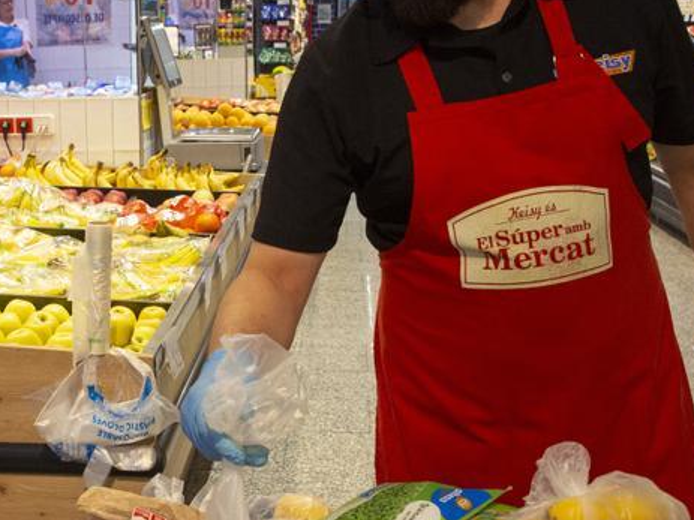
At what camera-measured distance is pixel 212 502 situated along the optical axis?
46.6 inches

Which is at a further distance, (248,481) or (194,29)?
(194,29)

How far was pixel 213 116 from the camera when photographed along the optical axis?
9.24 m

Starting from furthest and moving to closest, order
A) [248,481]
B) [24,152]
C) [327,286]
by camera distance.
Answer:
[327,286] > [24,152] > [248,481]

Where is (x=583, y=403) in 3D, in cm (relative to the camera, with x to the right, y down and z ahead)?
(35, 22, 184)

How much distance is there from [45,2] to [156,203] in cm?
235

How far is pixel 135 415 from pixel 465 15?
35.5 inches

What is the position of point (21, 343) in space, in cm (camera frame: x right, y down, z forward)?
(-70, 18, 247)

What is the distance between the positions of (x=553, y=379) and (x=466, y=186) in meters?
0.33

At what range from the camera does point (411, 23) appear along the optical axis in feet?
5.74

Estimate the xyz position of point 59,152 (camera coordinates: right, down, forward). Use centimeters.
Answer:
(-161, -61, 647)

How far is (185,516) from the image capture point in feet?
4.12

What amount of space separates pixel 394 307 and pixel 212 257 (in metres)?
2.07

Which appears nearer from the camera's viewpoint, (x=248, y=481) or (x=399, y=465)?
(x=399, y=465)

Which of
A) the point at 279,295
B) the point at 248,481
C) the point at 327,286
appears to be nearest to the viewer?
the point at 279,295

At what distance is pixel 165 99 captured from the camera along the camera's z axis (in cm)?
702

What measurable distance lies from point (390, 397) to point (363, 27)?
609mm

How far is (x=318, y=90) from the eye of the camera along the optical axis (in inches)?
69.2

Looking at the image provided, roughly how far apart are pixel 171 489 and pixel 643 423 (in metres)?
0.77

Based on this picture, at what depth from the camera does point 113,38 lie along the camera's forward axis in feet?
22.3

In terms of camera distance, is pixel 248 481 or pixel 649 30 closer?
pixel 649 30

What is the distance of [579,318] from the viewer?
1.81 meters

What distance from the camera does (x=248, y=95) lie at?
43.7ft
